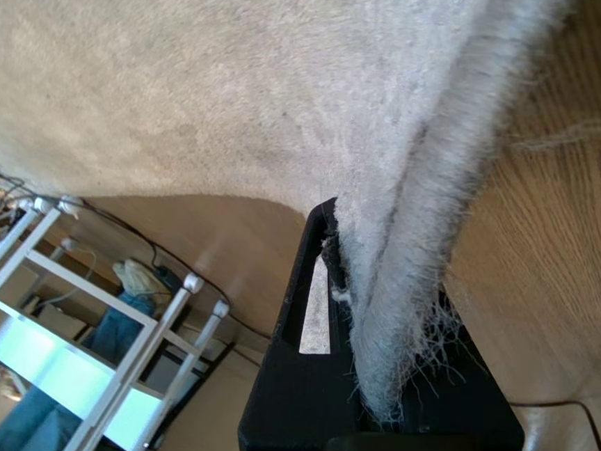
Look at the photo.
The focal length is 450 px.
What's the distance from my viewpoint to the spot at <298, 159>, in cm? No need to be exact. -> The camera is 45 cm from the spot at <298, 159>.
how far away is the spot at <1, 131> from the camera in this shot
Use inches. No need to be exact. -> Roughly 35 in.
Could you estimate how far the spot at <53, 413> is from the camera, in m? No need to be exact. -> Somewhere near 1.31 m.
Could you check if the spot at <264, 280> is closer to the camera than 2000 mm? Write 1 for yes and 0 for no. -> 1
